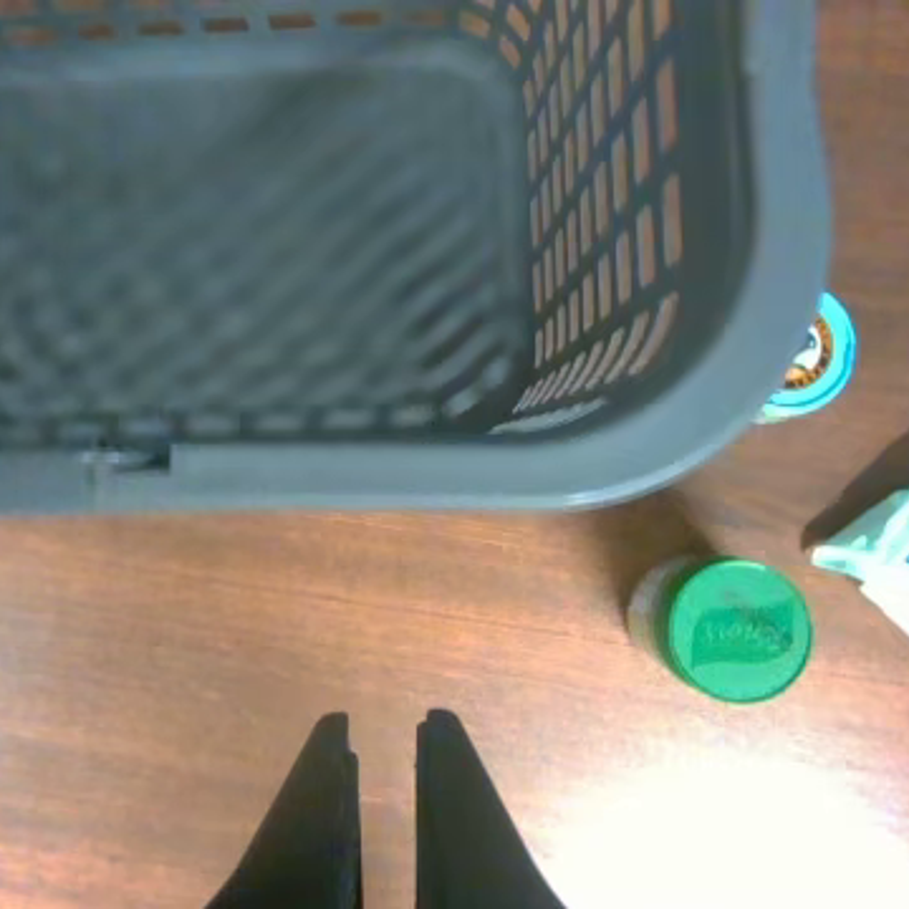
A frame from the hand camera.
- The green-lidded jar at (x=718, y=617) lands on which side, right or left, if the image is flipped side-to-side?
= left
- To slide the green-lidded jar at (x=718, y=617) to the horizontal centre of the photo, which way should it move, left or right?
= left
